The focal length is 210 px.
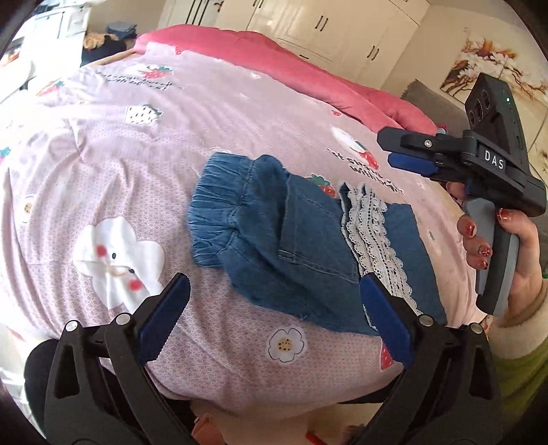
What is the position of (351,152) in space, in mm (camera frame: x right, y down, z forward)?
(187, -158, 463)

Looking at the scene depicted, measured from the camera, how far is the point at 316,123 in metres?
0.484

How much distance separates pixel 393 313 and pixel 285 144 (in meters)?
0.331

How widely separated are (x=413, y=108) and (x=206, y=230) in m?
1.322

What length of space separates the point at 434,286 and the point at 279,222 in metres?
0.284

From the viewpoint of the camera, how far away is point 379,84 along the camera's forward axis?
227.7cm

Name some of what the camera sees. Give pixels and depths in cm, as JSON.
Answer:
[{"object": "pink strawberry-print bed cover", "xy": [143, 191], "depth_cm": 17.3}, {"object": "red quilt", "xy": [308, 68], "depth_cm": 63.6}]

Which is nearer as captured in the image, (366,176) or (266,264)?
(266,264)

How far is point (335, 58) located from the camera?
2.061m

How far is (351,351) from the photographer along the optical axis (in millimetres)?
165

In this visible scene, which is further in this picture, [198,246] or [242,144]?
[242,144]

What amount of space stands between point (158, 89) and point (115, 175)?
27.4 centimetres

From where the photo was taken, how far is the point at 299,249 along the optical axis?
15.9 centimetres

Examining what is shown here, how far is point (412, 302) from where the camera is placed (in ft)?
0.678

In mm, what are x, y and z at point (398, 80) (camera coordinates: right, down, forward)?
(1694, -1874, 2021)

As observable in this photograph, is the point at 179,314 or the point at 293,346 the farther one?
the point at 293,346

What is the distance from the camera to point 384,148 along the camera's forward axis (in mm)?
134

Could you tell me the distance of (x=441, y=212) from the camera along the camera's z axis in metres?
0.499
